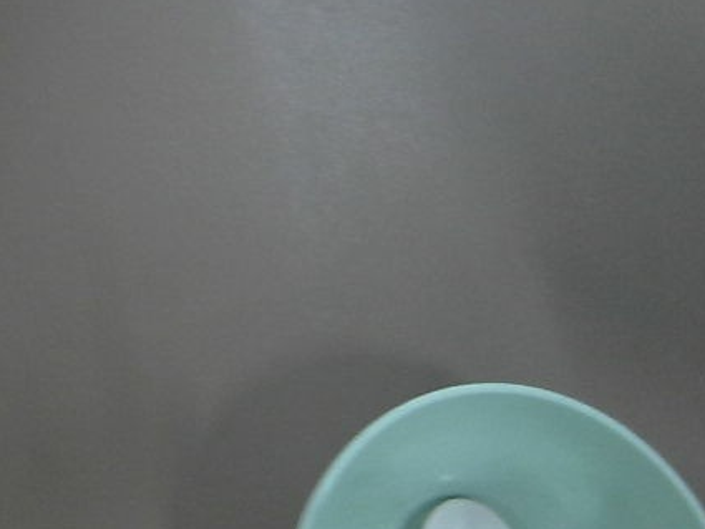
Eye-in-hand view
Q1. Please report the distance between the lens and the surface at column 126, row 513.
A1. around 10.0 in

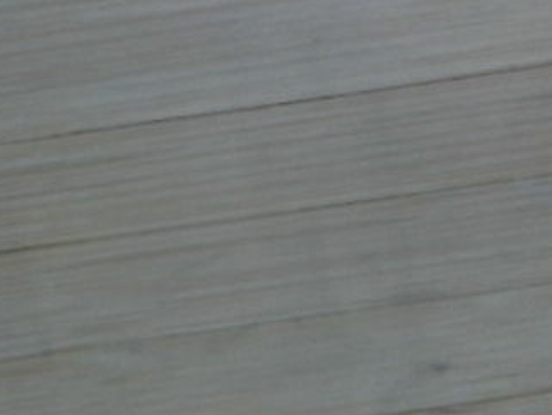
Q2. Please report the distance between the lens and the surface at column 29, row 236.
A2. around 6.4 in

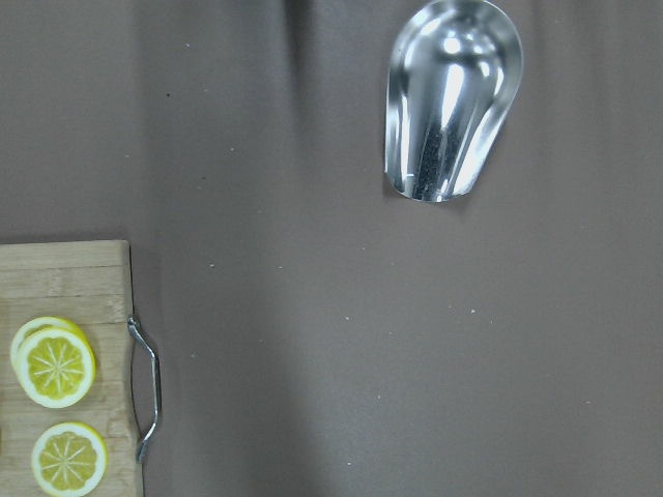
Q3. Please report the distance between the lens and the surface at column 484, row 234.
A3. around 15.2 in

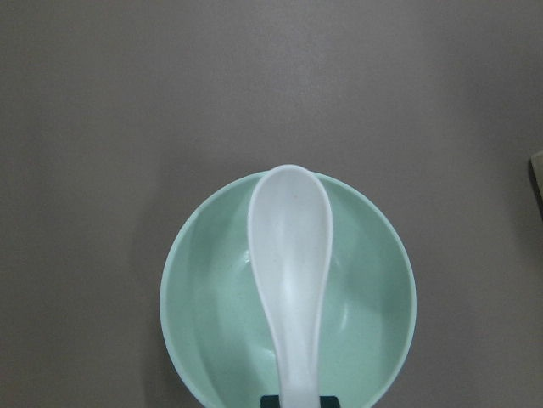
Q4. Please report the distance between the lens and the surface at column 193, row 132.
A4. around 10.7 in

